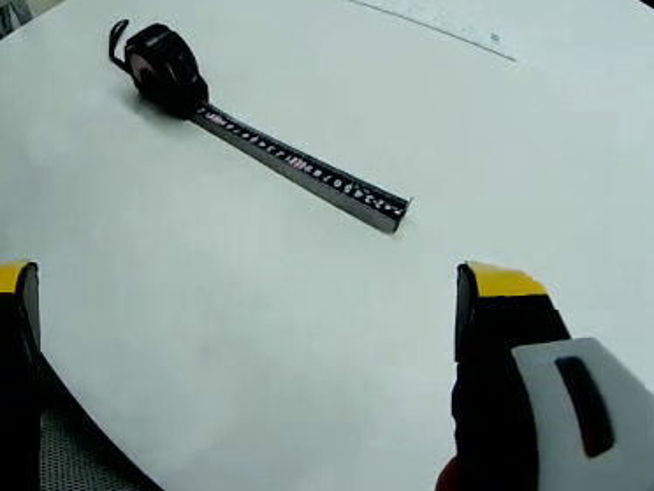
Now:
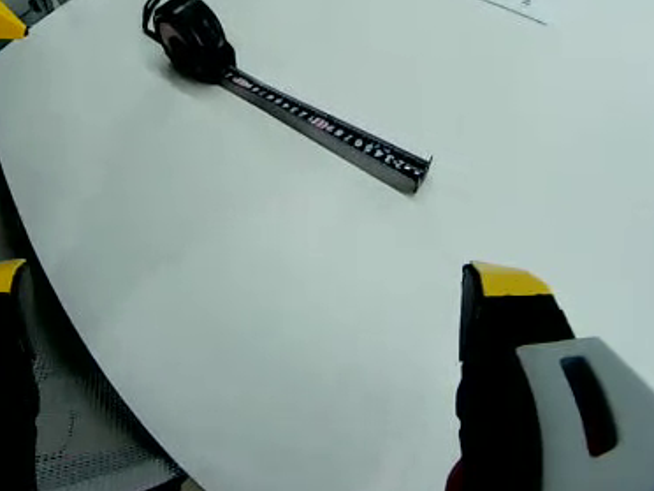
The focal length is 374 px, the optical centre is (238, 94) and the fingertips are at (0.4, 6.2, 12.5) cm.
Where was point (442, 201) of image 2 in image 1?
[421, 238]
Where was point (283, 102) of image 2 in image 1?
[259, 141]
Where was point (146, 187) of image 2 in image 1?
[119, 225]
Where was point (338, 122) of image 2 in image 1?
[316, 162]
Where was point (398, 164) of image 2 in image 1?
[378, 204]
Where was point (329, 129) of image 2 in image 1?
[307, 169]
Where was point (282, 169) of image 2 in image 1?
[258, 207]
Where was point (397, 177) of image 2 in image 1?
[377, 216]
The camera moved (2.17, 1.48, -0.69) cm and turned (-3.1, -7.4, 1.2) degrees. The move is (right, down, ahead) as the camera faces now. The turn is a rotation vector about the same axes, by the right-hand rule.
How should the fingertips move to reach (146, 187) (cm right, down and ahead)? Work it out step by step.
Match in image 1: (119, 225)
Lens distortion: too large to triangulate
Estimated depth ≈ 31.9 cm
Right of the camera ≈ -8.2 cm
Down from the camera ≈ 8.3 cm
Offset = (right, down, depth) - fingertips = (-8.2, 8.3, 31.9) - (0.4, 6.2, 12.5) = (-8.6, 2.1, 19.4) cm
Would the fingertips close on that exact spot? no
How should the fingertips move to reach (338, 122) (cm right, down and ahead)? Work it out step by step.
Match in image 1: (316, 162)
Lens distortion: small
With the camera's turn undone = (316, 162) rotated by (3.1, 7.4, -1.2) degrees = (368, 141)
Disparity in x = 368 - 338 = 30 px
Pixels from centre = 368 - 238 = 130 px
Depth = (focal length · move right - pixels from centre · move ahead) / disparity = (374 · 2.17 - 130 · (-0.69)) / 30 = (811.58 - (-89.7)) / 30 = 901.28 / 30 = 30.0 cm
Right of the camera ≈ 8.3 cm
Down from the camera ≈ 2.3 cm
Offset = (right, down, depth) - fingertips = (8.3, 2.3, 30.0) - (0.4, 6.2, 12.5) = (7.9, -3.9, 17.5) cm
Would the fingertips close on that exact spot? no
